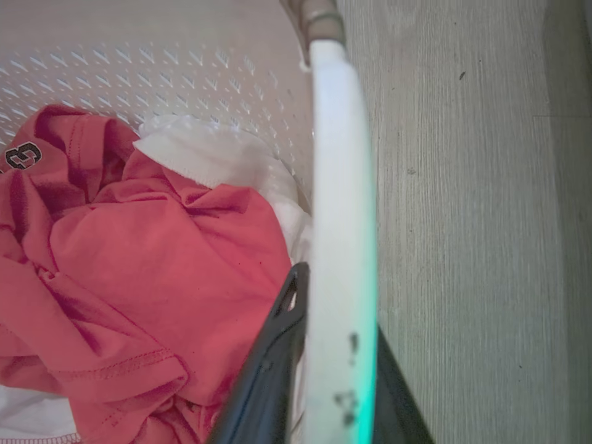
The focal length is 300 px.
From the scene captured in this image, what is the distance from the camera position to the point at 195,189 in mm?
183

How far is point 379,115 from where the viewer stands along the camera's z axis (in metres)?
0.266

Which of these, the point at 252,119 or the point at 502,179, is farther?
the point at 502,179

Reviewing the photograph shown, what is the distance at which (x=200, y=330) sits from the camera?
0.165 meters

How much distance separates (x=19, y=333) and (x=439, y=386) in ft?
0.829

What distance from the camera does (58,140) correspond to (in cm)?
19.4

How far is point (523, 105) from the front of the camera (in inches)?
9.26

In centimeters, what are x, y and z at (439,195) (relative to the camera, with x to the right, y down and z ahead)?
(11.6, -2.2, 23.8)

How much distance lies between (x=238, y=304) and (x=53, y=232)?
0.111 m

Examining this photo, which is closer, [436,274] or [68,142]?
[68,142]

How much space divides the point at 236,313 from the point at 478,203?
197 millimetres

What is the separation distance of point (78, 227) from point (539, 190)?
0.311m

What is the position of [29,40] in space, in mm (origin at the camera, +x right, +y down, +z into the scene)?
(-129, -88, 149)

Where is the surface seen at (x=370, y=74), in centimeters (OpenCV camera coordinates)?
(7.0, -13.7, 27.6)

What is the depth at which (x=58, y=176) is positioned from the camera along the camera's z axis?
0.189 meters

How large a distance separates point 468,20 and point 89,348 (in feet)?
1.226

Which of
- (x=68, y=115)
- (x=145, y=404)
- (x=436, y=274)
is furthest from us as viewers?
(x=436, y=274)

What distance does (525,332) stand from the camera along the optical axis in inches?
7.96

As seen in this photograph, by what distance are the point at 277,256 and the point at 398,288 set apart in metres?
0.113

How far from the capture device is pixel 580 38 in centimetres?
23.3

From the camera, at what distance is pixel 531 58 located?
0.241 meters

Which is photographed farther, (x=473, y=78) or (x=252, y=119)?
(x=473, y=78)

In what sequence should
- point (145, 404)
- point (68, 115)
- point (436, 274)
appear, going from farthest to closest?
point (436, 274)
point (68, 115)
point (145, 404)
